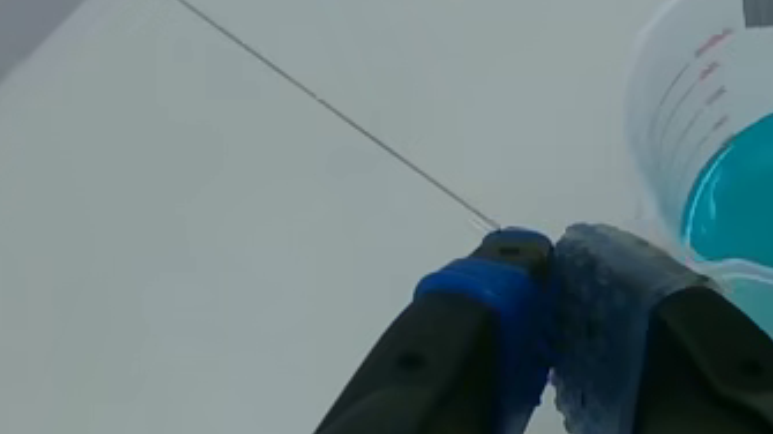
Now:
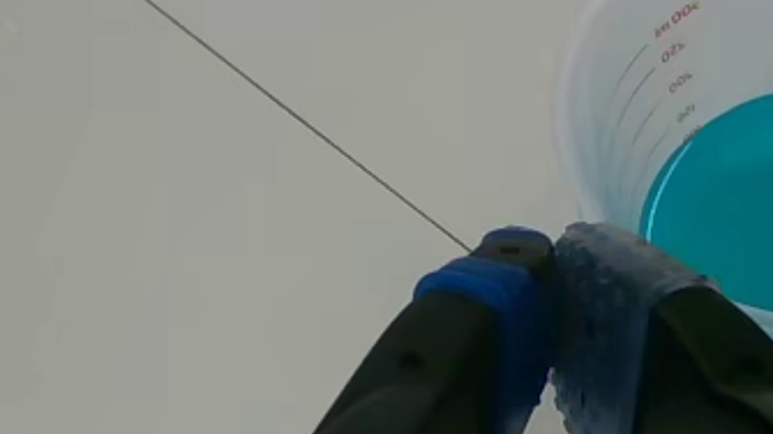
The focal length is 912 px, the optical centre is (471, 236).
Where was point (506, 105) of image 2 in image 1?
[556, 120]
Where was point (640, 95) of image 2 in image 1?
[682, 107]
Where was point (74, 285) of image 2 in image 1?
[168, 284]
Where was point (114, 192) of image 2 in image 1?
[201, 202]
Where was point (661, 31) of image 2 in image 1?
[700, 52]
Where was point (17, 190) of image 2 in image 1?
[110, 202]
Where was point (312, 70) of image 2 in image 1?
[379, 92]
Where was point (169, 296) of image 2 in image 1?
[256, 292]
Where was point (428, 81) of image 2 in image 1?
[485, 101]
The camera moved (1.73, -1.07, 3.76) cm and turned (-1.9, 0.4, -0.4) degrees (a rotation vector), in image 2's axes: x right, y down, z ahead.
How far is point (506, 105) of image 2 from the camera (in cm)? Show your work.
Match in image 1: (556, 120)
Lens distortion: small
Corrected for the turn = (556, 120) rotated by (1.9, -0.4, 0.4) degrees = (551, 90)
Disparity in x = 551 − 506 = 45 px
Pixels from centre = 551 − 471 = 80 px
Depth = (focal length × move right − pixels from centre × move ahead) ÷ disparity = (912 × 1.73 − 80 × 3.76) ÷ 45 = (1577.76 − 300.8) ÷ 45 = 1276.96 ÷ 45 = 28.4 cm
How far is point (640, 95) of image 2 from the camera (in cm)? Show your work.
Match in image 1: (682, 107)
Lens distortion: small
Corrected for the turn = (682, 107) rotated by (1.9, -0.4, 0.4) degrees = (677, 78)
Disparity in x = 677 − 640 = 37 px
Pixels from centre = 677 − 471 = 206 px
Depth = (focal length × move right − pixels from centre × move ahead) ÷ disparity = (912 × 1.73 − 206 × 3.76) ÷ 37 = (1577.76 − 774.56) ÷ 37 = 803.2 ÷ 37 = 21.7 cm
